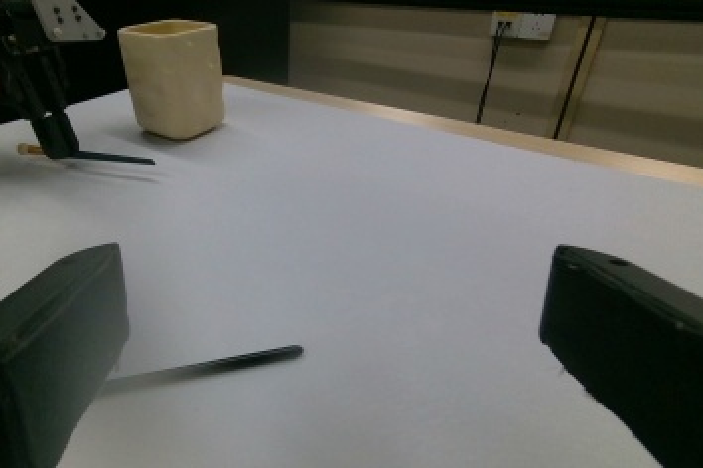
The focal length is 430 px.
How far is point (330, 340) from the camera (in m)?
0.233
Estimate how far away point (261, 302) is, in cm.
26.0
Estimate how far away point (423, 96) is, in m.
1.532
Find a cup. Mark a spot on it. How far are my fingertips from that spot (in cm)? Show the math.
Where the fingertips would meet: pixel (327, 254), depth ~ 11.2 cm
Cup: pixel (171, 76), depth ~ 42.9 cm
Ahead = object depth - fingertip depth = 42.9 - 11.2 = 31.7 cm
Right of the fingertips ~ -13.0 cm
Down from the fingertips ~ -15.9 cm
Straight-line distance = sqrt(ahead**2 + right**2 + down**2) = sqrt(31.7**2 + (-13.0)**2 + (-15.9)**2) = 37.8 cm
